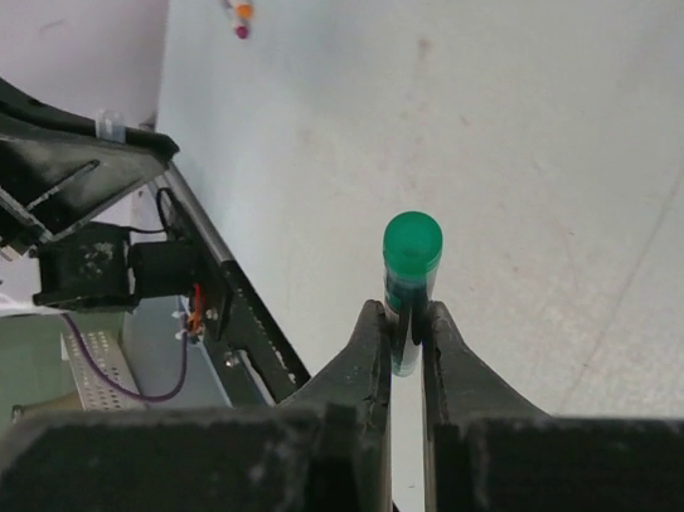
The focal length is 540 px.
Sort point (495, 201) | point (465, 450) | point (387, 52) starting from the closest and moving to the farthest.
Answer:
point (465, 450), point (495, 201), point (387, 52)

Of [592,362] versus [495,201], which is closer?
[592,362]

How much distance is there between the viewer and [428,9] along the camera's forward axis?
30.1 cm

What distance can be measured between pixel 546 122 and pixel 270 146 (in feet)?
0.954

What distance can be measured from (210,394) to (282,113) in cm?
34.8

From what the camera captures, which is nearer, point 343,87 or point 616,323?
point 616,323

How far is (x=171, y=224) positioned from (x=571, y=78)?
543mm

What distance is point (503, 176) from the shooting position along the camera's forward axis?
0.859ft

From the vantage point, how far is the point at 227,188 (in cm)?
57.2

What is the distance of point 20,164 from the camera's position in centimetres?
31.6

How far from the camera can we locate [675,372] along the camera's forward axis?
19.5 cm

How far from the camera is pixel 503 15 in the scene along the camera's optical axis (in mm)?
255

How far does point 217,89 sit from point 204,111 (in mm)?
41

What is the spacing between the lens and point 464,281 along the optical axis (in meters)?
0.290

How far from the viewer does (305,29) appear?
0.418 m

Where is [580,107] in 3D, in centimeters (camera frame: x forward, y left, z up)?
(22.3, -10.3, 6.5)

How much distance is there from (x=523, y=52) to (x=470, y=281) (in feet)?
0.389

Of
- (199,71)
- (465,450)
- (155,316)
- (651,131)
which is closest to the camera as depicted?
(465,450)

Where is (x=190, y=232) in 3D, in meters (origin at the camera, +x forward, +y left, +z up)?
(0.637, 0.168, 0.027)

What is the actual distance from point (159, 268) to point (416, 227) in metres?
0.553

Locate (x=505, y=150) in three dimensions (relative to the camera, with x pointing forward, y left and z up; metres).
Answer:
(0.260, -0.081, 0.052)

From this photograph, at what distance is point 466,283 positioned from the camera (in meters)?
0.289
